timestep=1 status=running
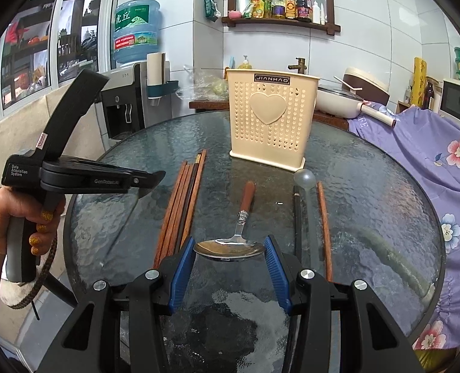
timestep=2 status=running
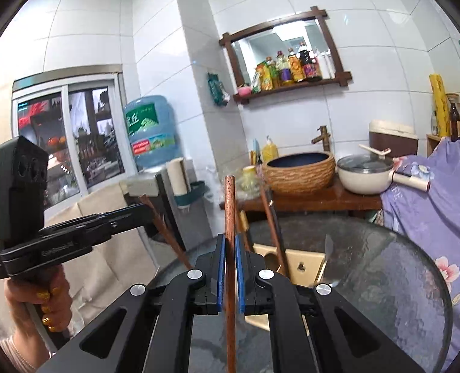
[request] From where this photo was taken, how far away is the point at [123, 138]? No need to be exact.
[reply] About 1037mm.
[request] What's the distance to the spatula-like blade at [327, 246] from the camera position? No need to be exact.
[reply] About 445mm.
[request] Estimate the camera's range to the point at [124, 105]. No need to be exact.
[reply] About 1005mm.
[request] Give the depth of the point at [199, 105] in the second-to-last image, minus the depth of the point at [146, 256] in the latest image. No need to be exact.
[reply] -205mm.
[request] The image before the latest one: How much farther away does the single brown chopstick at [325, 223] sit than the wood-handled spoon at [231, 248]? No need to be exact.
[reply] About 76mm.
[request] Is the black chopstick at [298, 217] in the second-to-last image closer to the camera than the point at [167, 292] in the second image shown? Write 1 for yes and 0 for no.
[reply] 0
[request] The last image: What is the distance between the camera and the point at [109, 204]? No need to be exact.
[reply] About 923mm.
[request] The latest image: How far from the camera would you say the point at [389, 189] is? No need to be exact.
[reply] About 565mm.
